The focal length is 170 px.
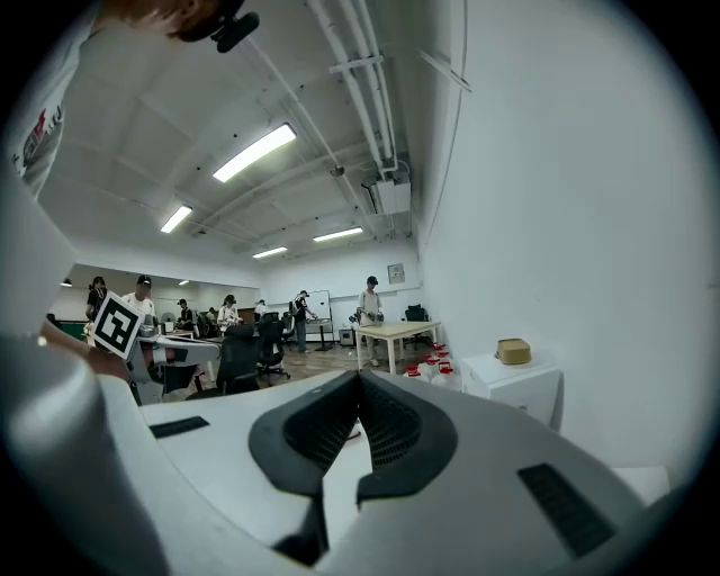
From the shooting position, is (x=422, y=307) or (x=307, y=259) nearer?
(x=422, y=307)

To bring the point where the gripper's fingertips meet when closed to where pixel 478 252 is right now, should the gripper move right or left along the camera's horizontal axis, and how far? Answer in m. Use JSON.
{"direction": "right", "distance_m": 0.821}

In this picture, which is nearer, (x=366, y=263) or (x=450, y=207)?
(x=450, y=207)

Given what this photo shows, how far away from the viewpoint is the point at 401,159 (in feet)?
7.937

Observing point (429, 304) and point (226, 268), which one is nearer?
point (429, 304)

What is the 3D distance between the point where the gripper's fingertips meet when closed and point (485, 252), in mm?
1154

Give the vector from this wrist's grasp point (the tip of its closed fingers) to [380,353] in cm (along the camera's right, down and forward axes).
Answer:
(53.8, 147.9, 359.9)

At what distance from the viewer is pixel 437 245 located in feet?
7.428

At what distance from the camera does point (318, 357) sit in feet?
13.192

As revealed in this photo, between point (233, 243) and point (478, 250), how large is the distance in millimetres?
6518

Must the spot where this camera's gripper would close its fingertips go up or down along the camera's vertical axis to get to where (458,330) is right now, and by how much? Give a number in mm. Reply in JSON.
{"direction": "down", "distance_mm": 426}

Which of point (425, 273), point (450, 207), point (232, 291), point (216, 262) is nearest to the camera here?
point (450, 207)

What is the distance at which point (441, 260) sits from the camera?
214.9cm

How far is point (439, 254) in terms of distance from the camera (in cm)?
221.8

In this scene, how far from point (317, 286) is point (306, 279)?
1.655 feet

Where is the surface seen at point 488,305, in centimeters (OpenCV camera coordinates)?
(83.9, 12.1, 92.9)

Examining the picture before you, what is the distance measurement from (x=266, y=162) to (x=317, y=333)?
4.830 meters

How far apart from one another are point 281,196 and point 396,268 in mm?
3624

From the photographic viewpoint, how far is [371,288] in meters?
3.328

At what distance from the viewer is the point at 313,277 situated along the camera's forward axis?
5728mm

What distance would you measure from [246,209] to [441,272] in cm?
405.8

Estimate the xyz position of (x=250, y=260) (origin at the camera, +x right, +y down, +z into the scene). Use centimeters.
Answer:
(-411.4, -100.4, 589.1)

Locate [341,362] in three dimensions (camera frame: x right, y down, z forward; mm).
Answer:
(-343, 1638, 3466)

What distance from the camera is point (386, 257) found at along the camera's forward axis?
5.160 meters

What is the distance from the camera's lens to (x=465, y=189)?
980 mm

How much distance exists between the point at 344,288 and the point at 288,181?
3447 mm

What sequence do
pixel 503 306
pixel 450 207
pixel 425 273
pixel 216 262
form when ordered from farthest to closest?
pixel 216 262, pixel 425 273, pixel 450 207, pixel 503 306
